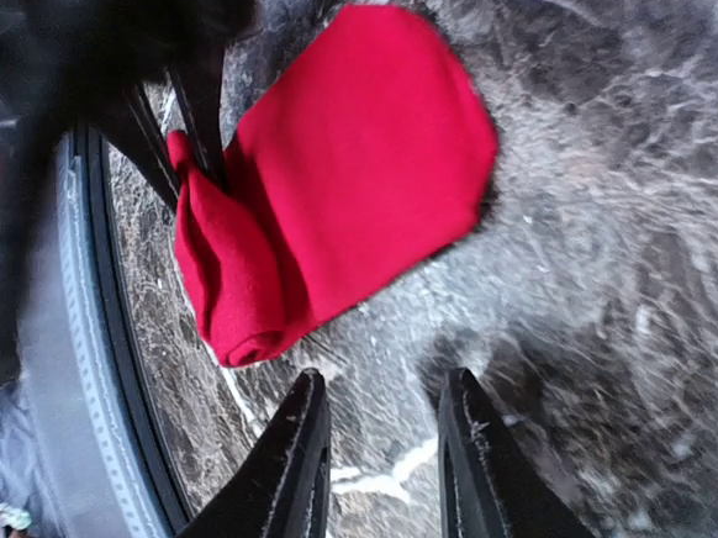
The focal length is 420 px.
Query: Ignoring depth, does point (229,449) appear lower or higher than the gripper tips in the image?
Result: In the image, point (229,449) appears lower than the gripper tips.
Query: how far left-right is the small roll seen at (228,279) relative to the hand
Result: That's 4.7 cm to the left.
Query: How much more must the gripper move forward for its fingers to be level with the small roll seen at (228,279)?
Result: Approx. 4.1 cm.
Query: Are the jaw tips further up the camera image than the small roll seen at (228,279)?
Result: No.
